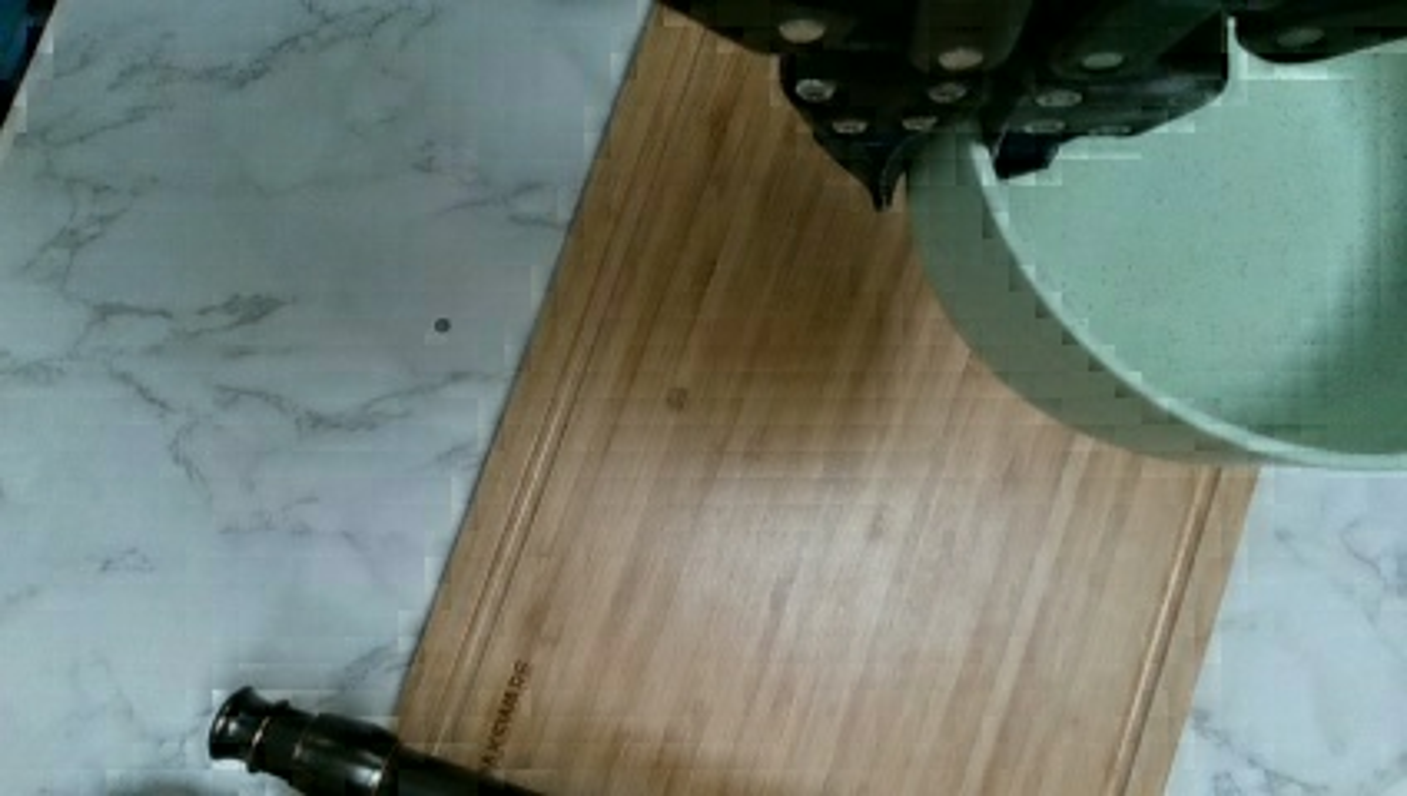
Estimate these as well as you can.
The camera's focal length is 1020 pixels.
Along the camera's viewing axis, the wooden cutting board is 40.9 cm out.
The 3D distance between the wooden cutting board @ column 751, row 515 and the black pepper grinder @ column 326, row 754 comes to 17.3 cm.
